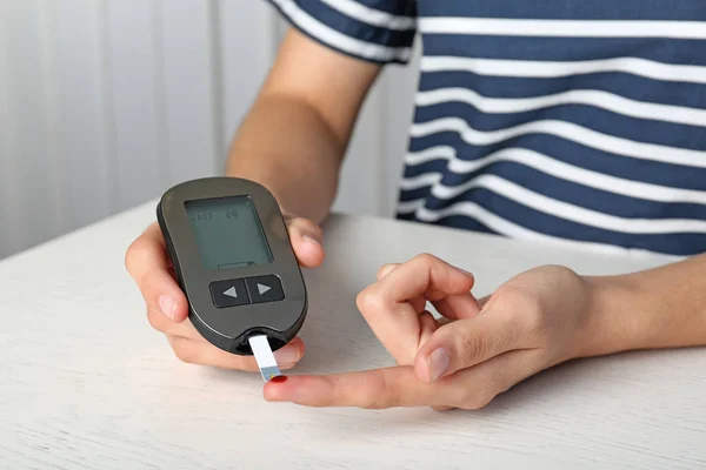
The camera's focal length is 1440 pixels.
Query: How long would the blood glucose meter at (234, 262) be if I held it up to a ruler?
Result: 3.7 inches
Query: Can I get the width of the blood glucose meter at (234, 262)?
Result: 2.3 inches
Query: Find the distance between the blood glucose meter at (234, 262) and the camera.
Result: 28.1 inches
